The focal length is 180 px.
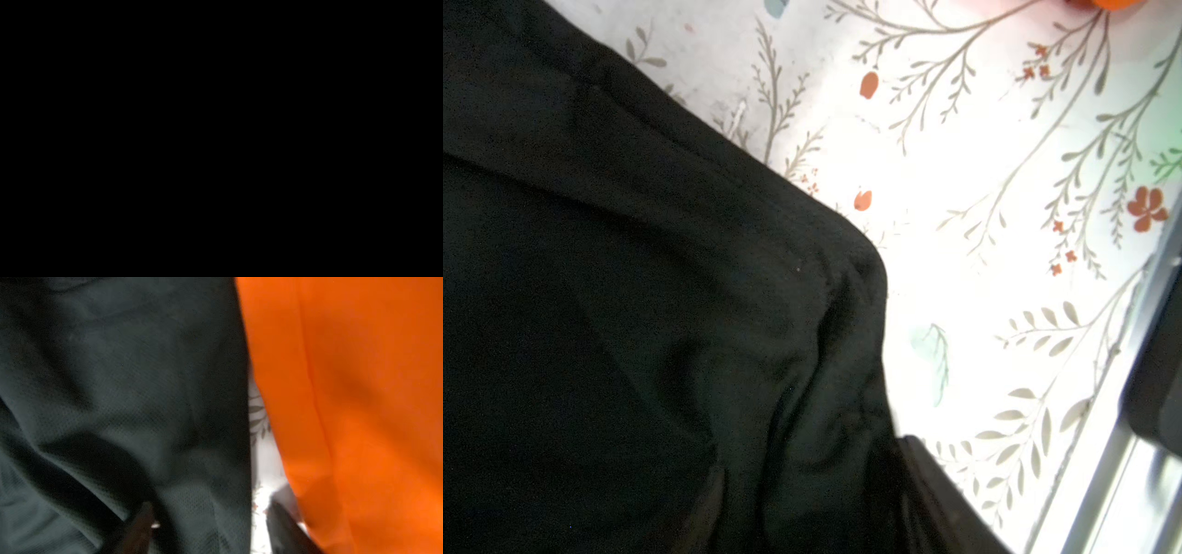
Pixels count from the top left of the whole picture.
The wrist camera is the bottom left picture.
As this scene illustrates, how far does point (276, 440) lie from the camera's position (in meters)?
0.082

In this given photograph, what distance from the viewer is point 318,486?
8.4cm

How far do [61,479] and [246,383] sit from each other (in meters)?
0.111

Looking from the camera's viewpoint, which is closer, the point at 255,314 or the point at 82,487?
the point at 255,314

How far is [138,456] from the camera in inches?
3.84

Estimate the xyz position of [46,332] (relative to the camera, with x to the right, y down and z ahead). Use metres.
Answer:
(-0.078, -0.035, 0.076)

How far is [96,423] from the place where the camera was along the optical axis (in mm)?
91

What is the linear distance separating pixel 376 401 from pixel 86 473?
0.133 meters

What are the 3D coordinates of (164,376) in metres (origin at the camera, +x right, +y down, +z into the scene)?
(-0.027, -0.017, 0.085)

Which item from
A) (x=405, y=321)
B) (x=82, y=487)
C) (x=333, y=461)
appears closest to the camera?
(x=405, y=321)

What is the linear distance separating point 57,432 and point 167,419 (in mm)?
54

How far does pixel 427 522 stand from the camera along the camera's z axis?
8.0cm

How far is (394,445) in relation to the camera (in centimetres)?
7.3

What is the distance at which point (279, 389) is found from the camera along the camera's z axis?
7.4 cm

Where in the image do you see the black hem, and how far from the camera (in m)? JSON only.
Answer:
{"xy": [233, 439], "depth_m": 0.089}

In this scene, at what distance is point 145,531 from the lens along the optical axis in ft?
0.273

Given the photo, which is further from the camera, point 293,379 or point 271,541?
point 271,541

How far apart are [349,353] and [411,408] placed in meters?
0.028
